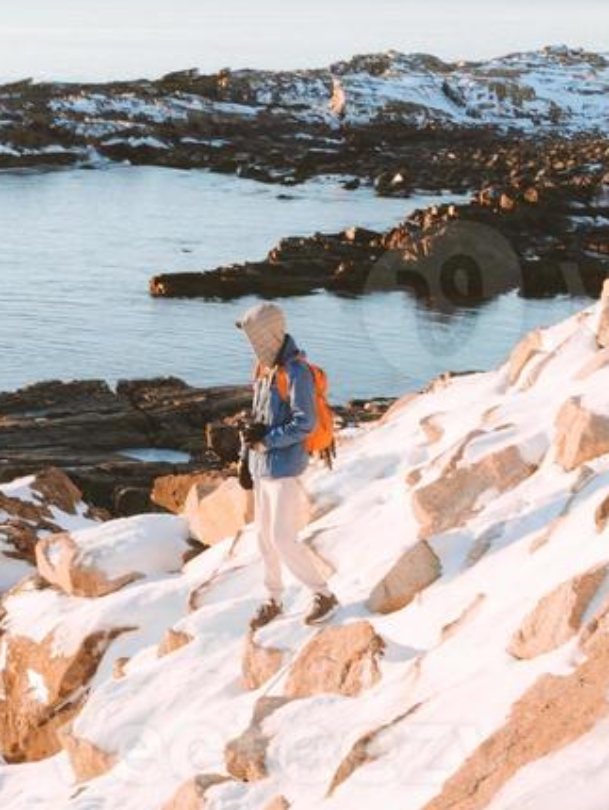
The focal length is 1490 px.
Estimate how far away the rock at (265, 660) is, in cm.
950.0
